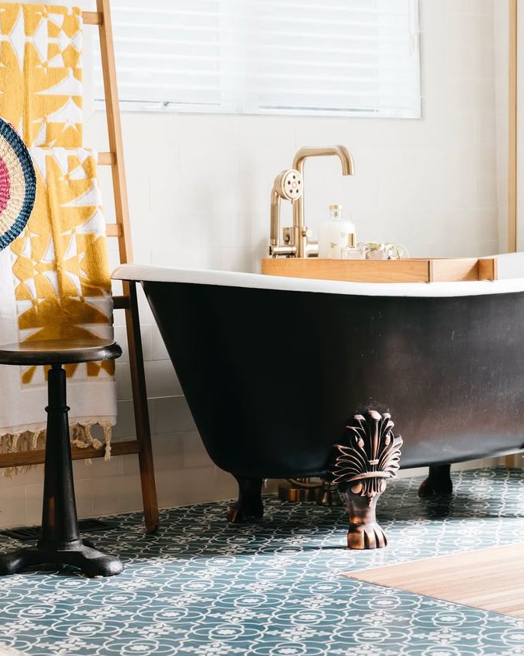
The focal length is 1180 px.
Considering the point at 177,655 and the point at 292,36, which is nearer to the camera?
the point at 177,655

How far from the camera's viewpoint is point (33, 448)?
3449 mm

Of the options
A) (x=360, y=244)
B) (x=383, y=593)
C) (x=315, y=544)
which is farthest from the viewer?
(x=360, y=244)

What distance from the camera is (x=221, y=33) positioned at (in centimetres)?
406

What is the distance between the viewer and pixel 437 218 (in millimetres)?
4547

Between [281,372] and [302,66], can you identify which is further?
[302,66]

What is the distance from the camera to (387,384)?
10.6 ft

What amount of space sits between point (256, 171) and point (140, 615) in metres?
1.92

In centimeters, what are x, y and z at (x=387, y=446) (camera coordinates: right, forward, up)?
(34, 323, -32)

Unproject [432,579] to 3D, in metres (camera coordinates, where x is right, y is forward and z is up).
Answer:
(0.41, 2.86, -0.61)

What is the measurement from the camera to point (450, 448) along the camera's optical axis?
11.2 ft

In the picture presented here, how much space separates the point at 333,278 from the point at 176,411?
0.73m

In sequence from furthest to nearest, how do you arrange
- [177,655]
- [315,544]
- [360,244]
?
[360,244], [315,544], [177,655]

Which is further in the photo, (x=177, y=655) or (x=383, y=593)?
(x=383, y=593)

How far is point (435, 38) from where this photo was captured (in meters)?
4.54

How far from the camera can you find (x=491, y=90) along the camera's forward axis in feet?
15.4

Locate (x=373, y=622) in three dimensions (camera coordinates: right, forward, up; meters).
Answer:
(0.24, 2.51, -0.62)

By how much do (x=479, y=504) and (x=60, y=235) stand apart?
1595mm

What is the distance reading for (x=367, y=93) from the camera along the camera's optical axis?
4395 millimetres

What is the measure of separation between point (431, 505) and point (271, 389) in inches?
38.0

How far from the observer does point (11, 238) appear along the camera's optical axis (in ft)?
11.1

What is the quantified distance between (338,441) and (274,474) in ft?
0.64

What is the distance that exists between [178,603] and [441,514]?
4.10 feet
